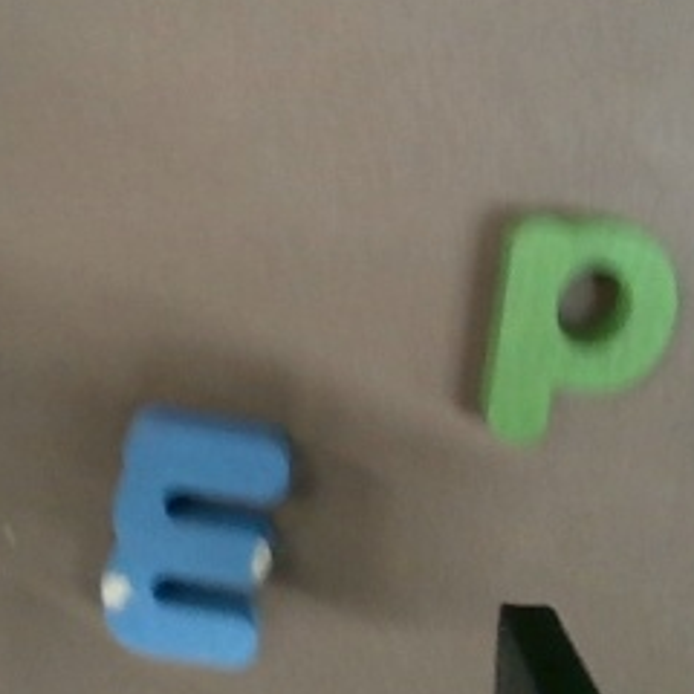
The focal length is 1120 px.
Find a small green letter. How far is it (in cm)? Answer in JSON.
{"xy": [539, 360], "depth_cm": 15.7}
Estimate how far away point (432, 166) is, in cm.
15.7
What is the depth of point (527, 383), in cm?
15.8
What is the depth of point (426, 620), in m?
0.172
